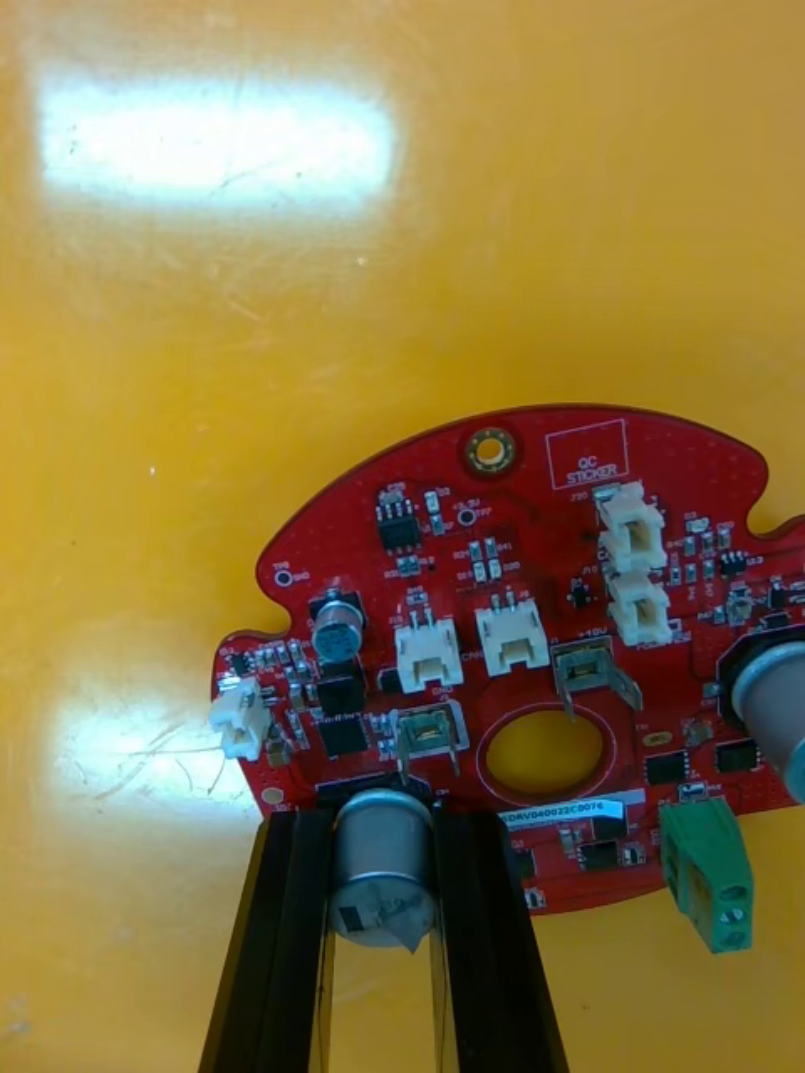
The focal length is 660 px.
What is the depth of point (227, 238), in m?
0.089
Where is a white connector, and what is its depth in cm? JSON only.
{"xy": [503, 639], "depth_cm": 8.5}
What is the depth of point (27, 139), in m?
0.087
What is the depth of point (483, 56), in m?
0.082
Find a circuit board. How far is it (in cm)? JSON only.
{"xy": [420, 606], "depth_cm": 8.8}
